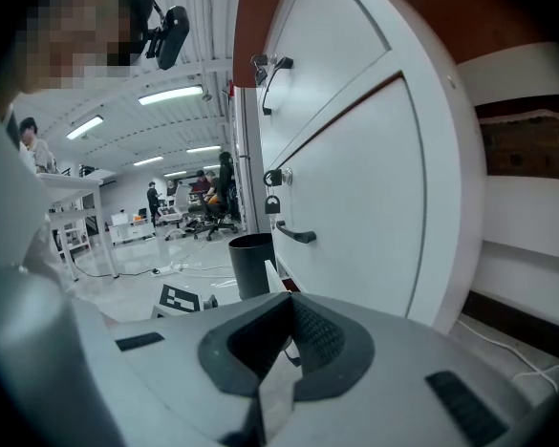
nearer to lens (the black waste bin near x=249, y=264 / the spot at pixel x=204, y=219)	The black waste bin near x=249, y=264.
the spot at pixel x=314, y=163 depth	12.4 cm.
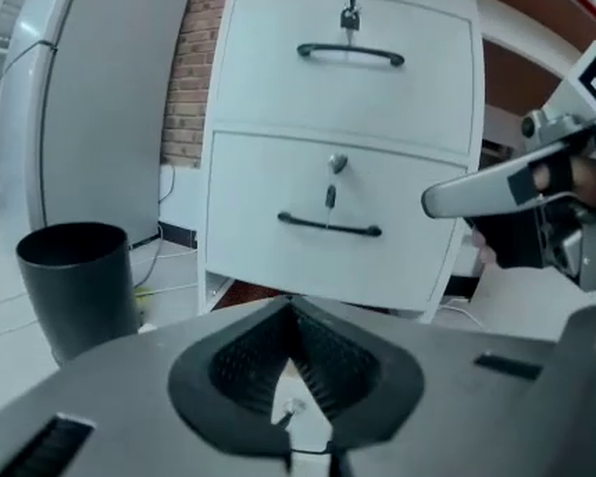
nearer to lens (the spot at pixel x=178, y=120 / the spot at pixel x=129, y=319)	The spot at pixel x=129, y=319.
the brick wall near x=185, y=78 depth	64.2 cm.
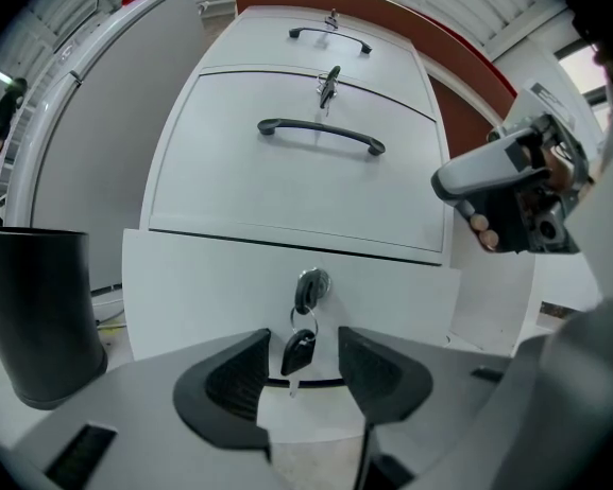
the spot at pixel x=258, y=252 depth	12.4 cm.
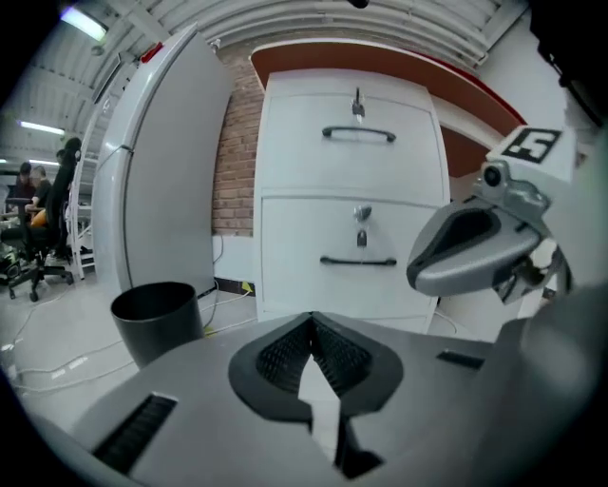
the drawer fronts near x=353, y=194 depth	19.9 cm.
